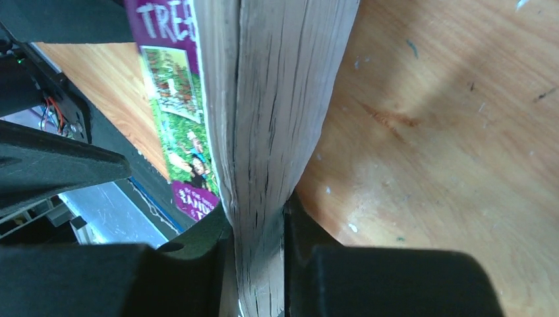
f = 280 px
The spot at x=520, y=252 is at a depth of 11.2cm.
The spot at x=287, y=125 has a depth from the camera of 10.6cm.
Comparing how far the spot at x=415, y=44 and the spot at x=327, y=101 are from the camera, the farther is the spot at x=327, y=101.
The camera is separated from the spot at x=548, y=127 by 8.8cm.
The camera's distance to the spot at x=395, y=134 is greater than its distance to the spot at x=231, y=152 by 2.7cm.
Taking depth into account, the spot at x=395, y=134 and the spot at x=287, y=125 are 4.8cm apart.
